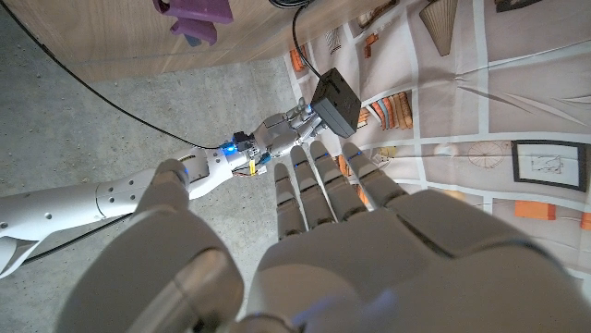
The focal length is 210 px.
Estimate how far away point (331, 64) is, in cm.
80.4
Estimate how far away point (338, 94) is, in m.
0.366
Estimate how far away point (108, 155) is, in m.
0.685
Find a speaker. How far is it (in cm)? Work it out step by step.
Location: (335, 102)
Edge pixels: (318, 80), (355, 130)
Size in pixels = sqrt((355 - 318)^2 + (130 - 80)^2) = 62 px
True size: about 10.8 cm
Distance = focal length * true size / size in pixels = 210 * 10.8 / 62 = 36.6 cm
